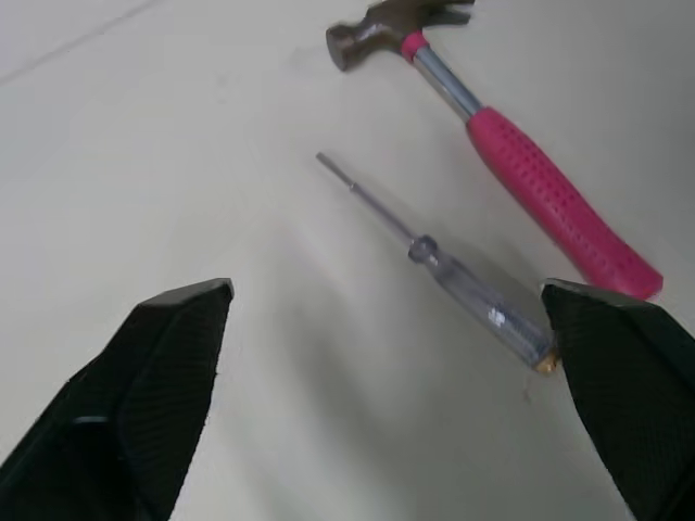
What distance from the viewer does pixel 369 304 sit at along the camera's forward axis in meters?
0.171

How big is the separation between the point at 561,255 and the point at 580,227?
1.3cm

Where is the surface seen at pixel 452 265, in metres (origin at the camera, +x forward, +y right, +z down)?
(0.169, 0.040, 0.001)

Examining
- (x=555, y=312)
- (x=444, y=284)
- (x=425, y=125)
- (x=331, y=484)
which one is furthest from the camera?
(x=425, y=125)

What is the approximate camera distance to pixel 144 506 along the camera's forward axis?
0.062 m

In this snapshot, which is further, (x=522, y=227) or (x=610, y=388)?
(x=522, y=227)

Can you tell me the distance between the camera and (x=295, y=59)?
21.9 centimetres

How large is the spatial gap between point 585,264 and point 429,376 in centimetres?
7.5

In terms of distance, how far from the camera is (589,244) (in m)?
0.164

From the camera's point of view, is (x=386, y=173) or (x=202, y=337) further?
(x=386, y=173)

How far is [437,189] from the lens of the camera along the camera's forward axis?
187mm

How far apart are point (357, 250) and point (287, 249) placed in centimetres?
3.0

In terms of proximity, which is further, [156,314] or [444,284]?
[444,284]

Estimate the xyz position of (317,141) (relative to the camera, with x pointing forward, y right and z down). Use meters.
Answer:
(0.200, -0.016, -0.056)

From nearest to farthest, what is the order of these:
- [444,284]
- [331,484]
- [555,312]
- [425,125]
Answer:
1. [555,312]
2. [331,484]
3. [444,284]
4. [425,125]

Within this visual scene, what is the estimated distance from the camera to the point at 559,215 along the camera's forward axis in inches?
6.65

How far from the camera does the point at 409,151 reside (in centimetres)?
19.5

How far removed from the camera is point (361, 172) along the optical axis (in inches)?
7.58

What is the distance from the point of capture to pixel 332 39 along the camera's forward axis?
20.7 cm

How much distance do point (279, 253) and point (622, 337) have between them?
13.4cm

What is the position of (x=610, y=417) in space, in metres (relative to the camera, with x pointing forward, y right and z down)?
(0.074, 0.045, 0.027)

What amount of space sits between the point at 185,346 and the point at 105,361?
0.013m
